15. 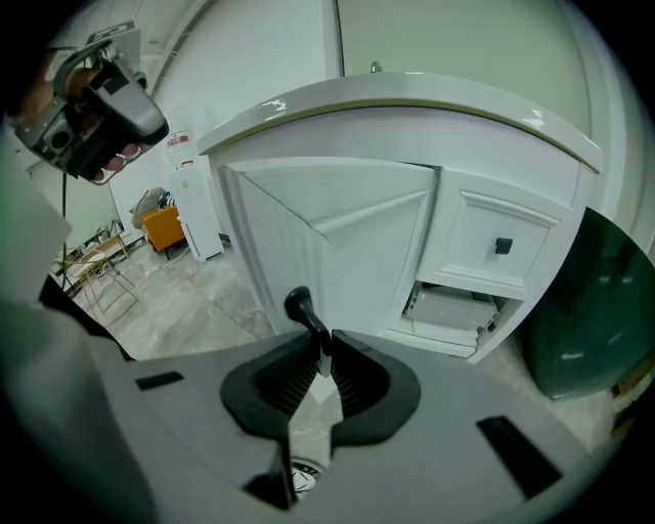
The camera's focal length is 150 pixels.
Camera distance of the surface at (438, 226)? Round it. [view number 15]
0.23 metres

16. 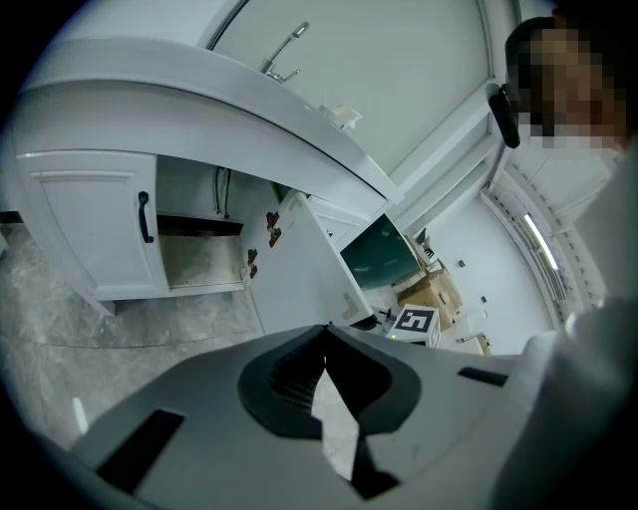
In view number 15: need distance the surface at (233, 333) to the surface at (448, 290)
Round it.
0.90 metres

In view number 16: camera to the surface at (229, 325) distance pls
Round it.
0.59 metres

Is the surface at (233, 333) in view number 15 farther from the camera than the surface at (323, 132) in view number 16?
Yes

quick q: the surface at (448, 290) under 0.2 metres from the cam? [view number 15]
No

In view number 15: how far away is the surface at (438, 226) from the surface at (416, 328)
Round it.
0.34 metres

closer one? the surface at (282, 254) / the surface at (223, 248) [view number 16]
The surface at (282, 254)

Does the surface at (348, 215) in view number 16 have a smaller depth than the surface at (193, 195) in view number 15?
Yes

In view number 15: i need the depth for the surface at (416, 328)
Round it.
0.42 metres

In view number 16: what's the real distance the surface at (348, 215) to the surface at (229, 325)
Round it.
0.69 metres

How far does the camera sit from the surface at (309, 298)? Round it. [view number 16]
0.31 metres

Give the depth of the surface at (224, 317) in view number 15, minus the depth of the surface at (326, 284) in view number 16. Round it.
0.46 metres

